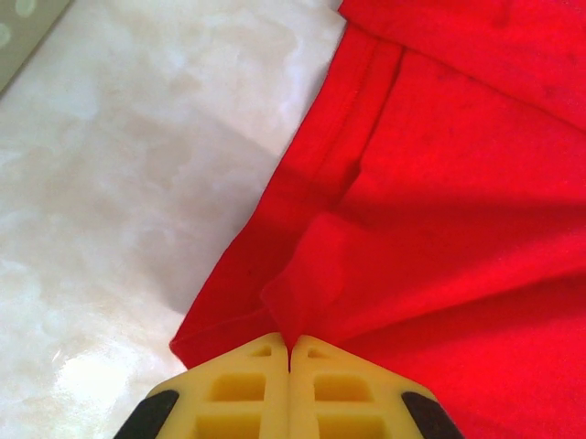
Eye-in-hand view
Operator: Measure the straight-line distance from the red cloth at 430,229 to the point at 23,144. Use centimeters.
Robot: 17.8 cm
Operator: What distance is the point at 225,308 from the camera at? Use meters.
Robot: 0.152 m
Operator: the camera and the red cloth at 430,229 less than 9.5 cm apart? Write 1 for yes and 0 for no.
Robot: 0
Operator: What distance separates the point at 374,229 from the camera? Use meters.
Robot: 0.163 m
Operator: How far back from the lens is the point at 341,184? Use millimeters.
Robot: 166 mm
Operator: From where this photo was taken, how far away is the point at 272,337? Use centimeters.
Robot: 8.7 cm
